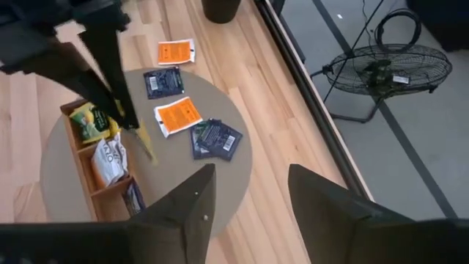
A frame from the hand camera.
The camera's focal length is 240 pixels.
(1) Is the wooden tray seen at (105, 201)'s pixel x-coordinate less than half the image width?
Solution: yes
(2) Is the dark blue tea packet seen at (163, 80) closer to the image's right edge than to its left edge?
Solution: no
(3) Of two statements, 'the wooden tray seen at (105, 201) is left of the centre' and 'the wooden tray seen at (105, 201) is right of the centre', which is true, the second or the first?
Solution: the first
